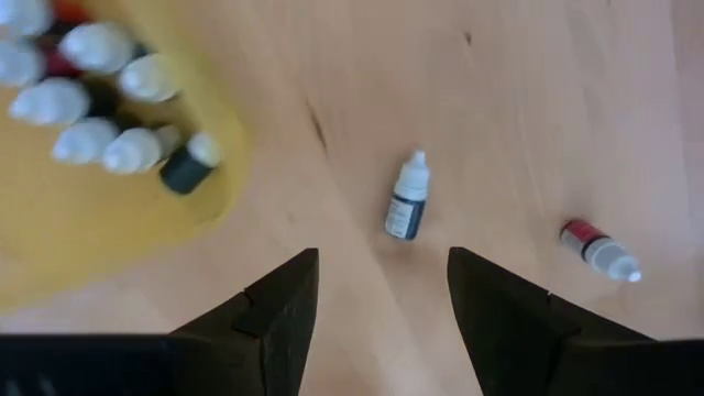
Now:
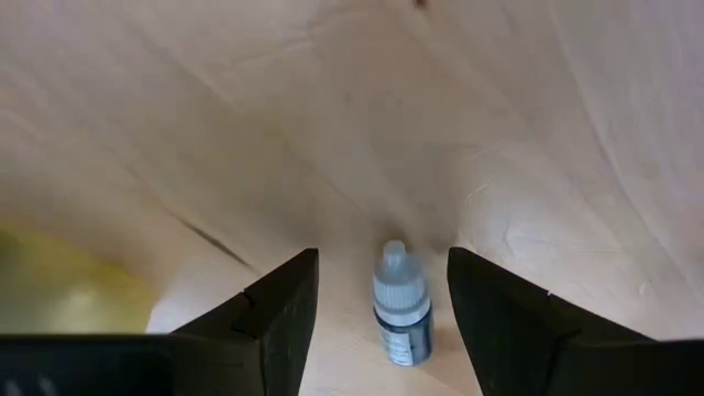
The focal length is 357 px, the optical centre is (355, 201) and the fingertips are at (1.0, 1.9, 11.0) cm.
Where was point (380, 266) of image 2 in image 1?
[409, 159]
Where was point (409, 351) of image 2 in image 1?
[408, 223]
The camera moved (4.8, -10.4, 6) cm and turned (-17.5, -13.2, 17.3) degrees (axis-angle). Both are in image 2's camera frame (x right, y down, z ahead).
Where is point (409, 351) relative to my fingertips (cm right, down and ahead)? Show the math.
Same point in image 1: (408, 223)
Lens distortion: small
With the camera's turn undone = (408, 223) rotated by (17.5, 13.2, -17.3) degrees = (487, 79)
Shift in y = 79 - 351 = -272 px
Pixels from centre = 79 - 201 = -122 px
Depth = (focal length * move down - pixels from centre * move ahead) / shift = (357 * (-10.4) - (-122) * 6) / (-272) = (-3712.8 - (-732)) / (-272) = -2980.8 / (-272) = 11.0 cm
Right of the camera = (x - centre x) * depth / focal length = (409 - 355) * 11.0 / 357 = 1.7 cm
Down from the camera = (y - centre y) * depth / focal length = (351 - 201) * 11.0 / 357 = 4.6 cm
From the fingertips = (right, down, depth) - fingertips = (1.7, 4.6, 11.0) - (1.0, 1.9, 11.0) = (0.7, 2.7, 0.0) cm
Between the fingers? no
